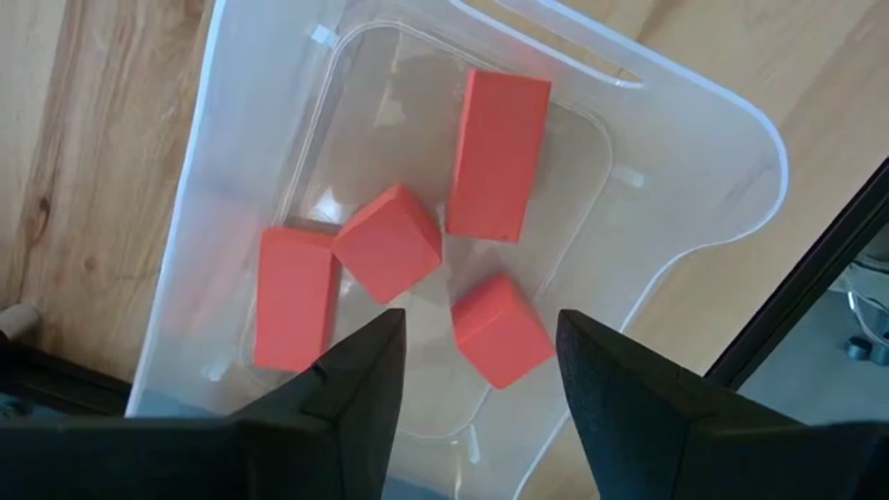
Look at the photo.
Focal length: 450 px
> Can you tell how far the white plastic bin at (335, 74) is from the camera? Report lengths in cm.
Maybe 17.2 cm.
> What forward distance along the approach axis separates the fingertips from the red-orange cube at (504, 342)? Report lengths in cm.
The red-orange cube at (504, 342) is 5.8 cm ahead.
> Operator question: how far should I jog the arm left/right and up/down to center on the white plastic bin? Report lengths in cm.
5.3 cm to the left and 6.1 cm up to line up with the white plastic bin.
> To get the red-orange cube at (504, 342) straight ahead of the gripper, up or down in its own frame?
For pointing at the red-orange cube at (504, 342), the required vertical shift in the gripper's own frame is down.
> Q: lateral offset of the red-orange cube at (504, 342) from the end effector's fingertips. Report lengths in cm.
It comes to 1.2 cm to the right.
